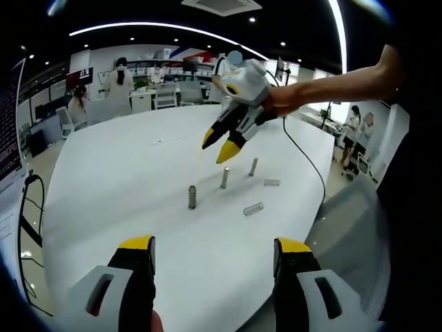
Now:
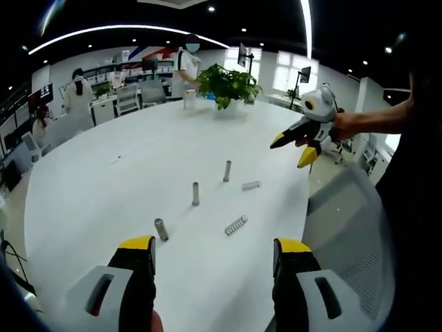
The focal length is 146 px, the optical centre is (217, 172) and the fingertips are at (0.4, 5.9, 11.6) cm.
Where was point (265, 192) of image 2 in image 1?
[283, 190]
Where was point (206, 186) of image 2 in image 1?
[233, 176]
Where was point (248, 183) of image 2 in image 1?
[269, 180]
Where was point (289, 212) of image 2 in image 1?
[301, 212]
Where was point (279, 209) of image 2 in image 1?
[292, 206]
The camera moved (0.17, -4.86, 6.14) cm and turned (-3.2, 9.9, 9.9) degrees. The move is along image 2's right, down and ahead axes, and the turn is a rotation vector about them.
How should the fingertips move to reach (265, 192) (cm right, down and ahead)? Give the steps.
In image 1: (283, 190)
Lens distortion: small
Corrected for the turn = (283, 190) rotated by (3.2, -9.9, -9.9) degrees = (256, 172)
Shift in y = 172 - 192 = -20 px
Pixels from centre = 172 - 172 = 0 px
Depth = (focal length * move down - pixels from centre * move ahead) / shift = (146 * (-4.86) - 0 * 6.14) / (-20) = (-709.56 - 0) / (-20) = -709.56 / (-20) = 35.5 cm
Right of the camera: about 12.2 cm
Down from the camera: about 5.2 cm
Offset = (right, down, depth) - fingertips = (12.2, 5.2, 35.5) - (0.4, 5.9, 11.6) = (11.8, -0.7, 23.9) cm
Is that point where the fingertips would close? no
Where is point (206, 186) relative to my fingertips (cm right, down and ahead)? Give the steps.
In image 1: (233, 176)
Lens distortion: small
Corrected for the turn = (233, 176) rotated by (3.2, -9.9, -9.9) degrees = (208, 167)
Shift in y = 167 - 186 = -19 px
Pixels from centre = 167 - 172 = -5 px
Depth = (focal length * move down - pixels from centre * move ahead) / shift = (146 * (-4.86) - (-5) * 6.14) / (-19) = (-709.56 - (-30.7)) / (-19) = -678.86 / (-19) = 35.7 cm
Right of the camera = (x - centre x) * depth / focal length = (206 - 217) * 35.7 / 146 = -2.7 cm
Down from the camera = (y - centre y) * depth / focal length = (186 - 172) * 35.7 / 146 = 3.4 cm
Offset = (right, down, depth) - fingertips = (-2.7, 3.4, 35.7) - (0.4, 5.9, 11.6) = (-3.1, -2.5, 24.1) cm
Is that point where the fingertips would close? no
